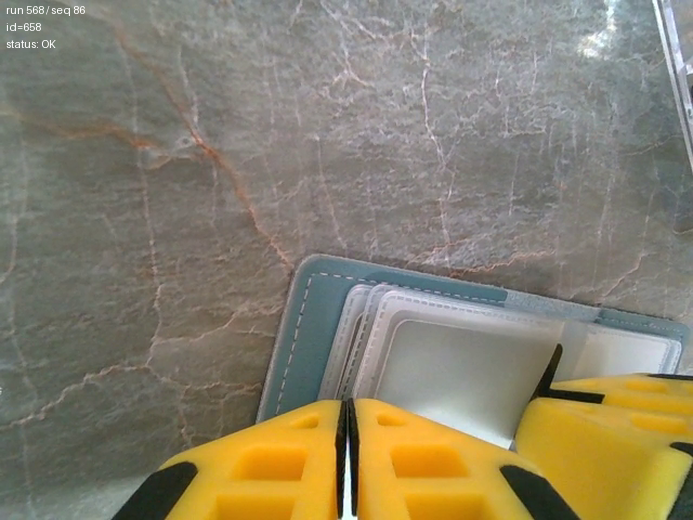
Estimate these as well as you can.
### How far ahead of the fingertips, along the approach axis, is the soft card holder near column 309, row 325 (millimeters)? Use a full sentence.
The forward distance from the fingertips along the gripper's axis to the soft card holder near column 309, row 325 is 6 mm.

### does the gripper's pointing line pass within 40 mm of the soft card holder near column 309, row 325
yes

